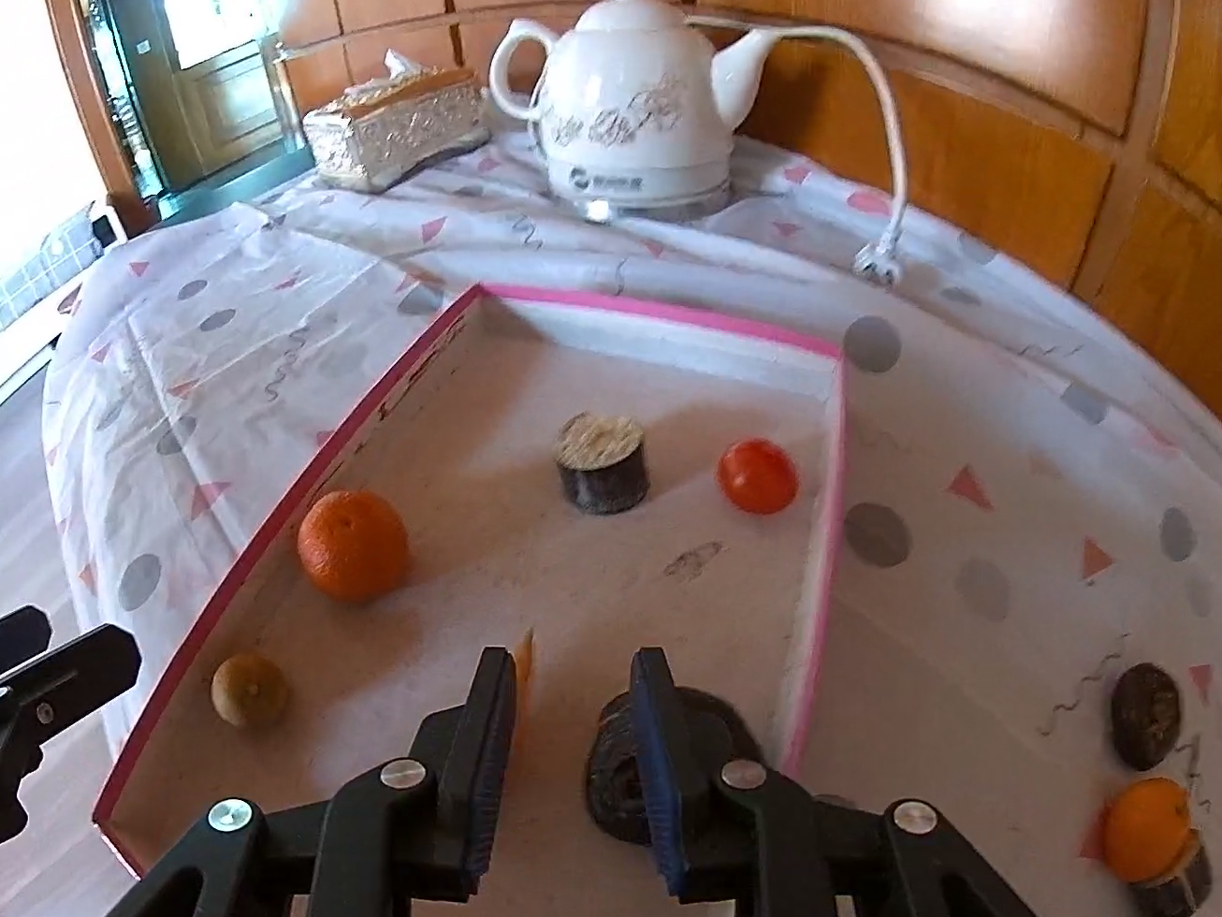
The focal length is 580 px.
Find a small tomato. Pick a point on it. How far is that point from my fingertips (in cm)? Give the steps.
Where the fingertips would meet: at (575, 669), depth ~ 12.9 cm
Small tomato: at (758, 473), depth ~ 20.0 cm
Forward = object depth - fingertip depth = 20.0 - 12.9 = 7.1 cm
Right of the fingertips ~ 6.7 cm
Down from the fingertips ~ -5.0 cm
Straight-line distance = sqrt(forward**2 + right**2 + down**2) = sqrt(7.1**2 + 6.7**2 + (-5.0)**2) = 11.0 cm
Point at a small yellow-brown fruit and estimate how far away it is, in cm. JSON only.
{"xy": [250, 689], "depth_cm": 15.9}
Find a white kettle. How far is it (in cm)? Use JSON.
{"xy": [641, 111], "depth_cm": 31.7}
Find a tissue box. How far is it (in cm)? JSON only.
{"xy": [398, 125], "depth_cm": 46.3}
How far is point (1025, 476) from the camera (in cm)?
22.1
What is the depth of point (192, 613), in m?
0.20
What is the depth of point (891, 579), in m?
0.19
